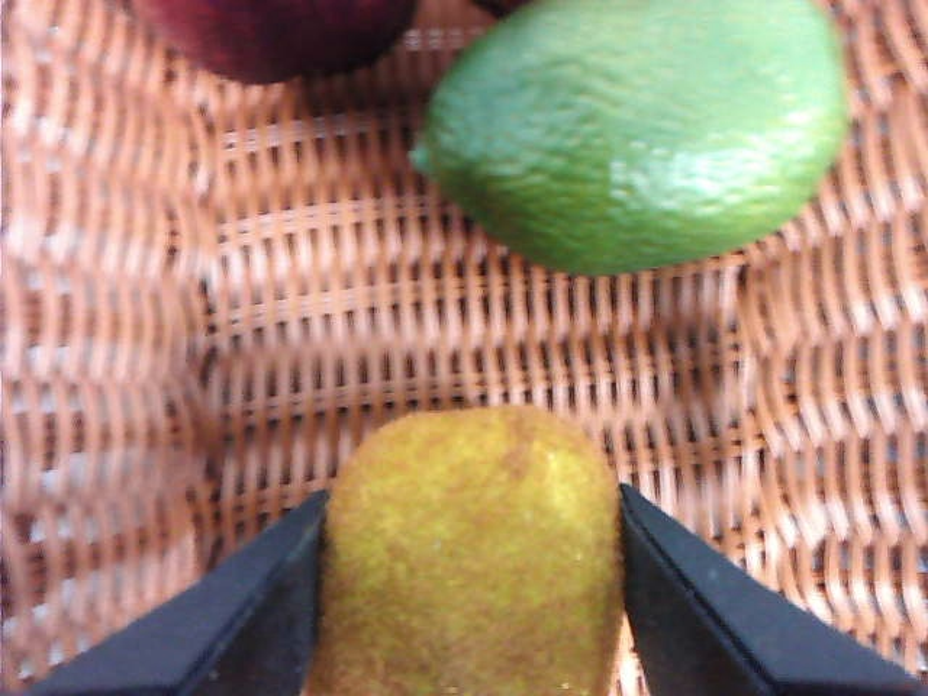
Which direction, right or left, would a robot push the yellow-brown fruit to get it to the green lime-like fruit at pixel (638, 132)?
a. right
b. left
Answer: a
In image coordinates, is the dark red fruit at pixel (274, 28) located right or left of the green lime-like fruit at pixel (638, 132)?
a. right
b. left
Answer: b
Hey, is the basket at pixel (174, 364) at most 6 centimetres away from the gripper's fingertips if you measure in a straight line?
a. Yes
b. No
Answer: b
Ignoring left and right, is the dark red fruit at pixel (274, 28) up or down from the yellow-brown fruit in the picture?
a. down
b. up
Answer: b
